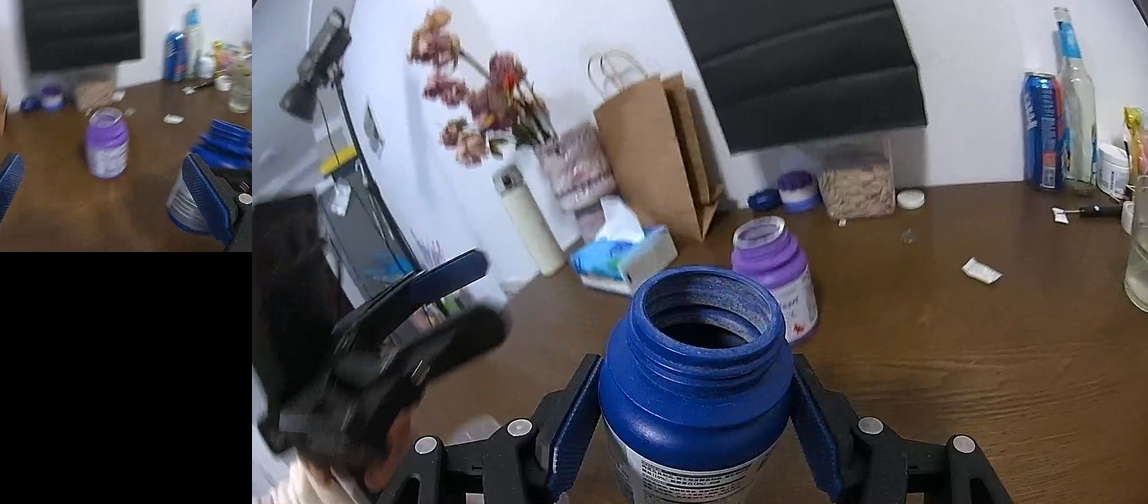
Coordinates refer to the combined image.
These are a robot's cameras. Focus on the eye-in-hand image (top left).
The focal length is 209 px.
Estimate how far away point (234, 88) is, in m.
0.469
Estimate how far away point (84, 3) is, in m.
0.387
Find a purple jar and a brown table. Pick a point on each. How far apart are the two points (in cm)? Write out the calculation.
Purple jar: at (106, 143), depth: about 28.5 cm
Brown table: at (69, 236), depth: about 21.7 cm
Gap in the image plane: about 12.0 cm
Depth gap = 28.5 - 21.7 = 6.8 cm
Straight-line distance = sqrt(gap in the image plane^2 + depth gap^2) = sqrt(12.0^2 + 6.8^2) = 13.8 cm
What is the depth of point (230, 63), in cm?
65.6
